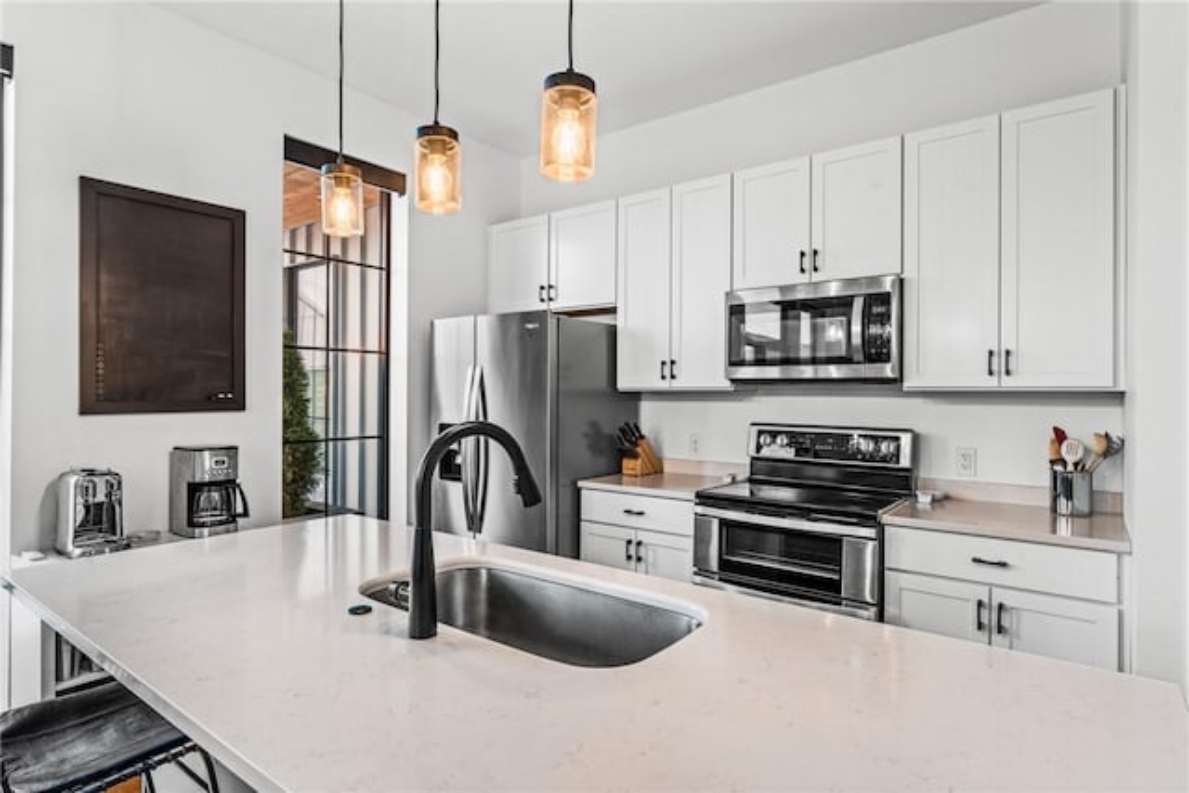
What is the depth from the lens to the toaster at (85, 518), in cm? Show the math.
Edges: (89, 468), (89, 555)
Physical size across the line of sight ≈ 29.6 cm
Size in the image = 555 − 468 = 87 px
Focal length ≈ 710 px
Depth = focal length × physical size / size in the image = 710 × 29.6 / 87 = 241.6 cm
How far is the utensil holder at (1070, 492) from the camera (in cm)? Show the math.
Edges: (1073, 469), (1073, 516)
Physical size across the line of sight ≈ 16.9 cm
Size in the image = 516 − 469 = 47 px
Depth = focal length × physical size / size in the image = 710 × 16.9 / 47 = 255.3 cm
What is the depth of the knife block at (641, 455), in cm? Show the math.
Edges: (620, 462), (663, 462)
Physical size across the line of sight ≈ 21.8 cm
Size in the image = 663 − 620 = 43 px
Depth = focal length × physical size / size in the image = 710 × 21.8 / 43 = 360.0 cm
